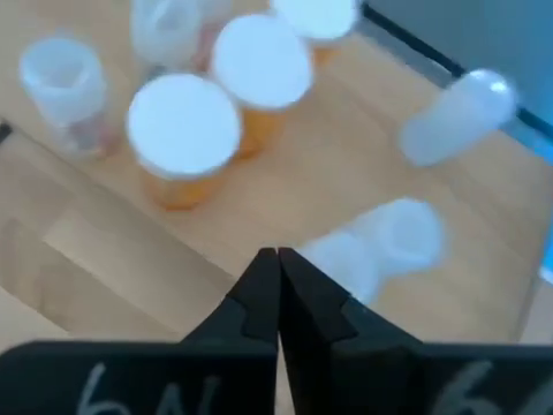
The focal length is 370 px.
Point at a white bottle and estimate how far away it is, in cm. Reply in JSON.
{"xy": [476, 104], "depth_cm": 20.0}
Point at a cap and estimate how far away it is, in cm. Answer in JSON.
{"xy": [184, 127], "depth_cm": 14.6}
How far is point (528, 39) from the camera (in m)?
1.642
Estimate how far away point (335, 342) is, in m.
0.060
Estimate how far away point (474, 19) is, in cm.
161.3
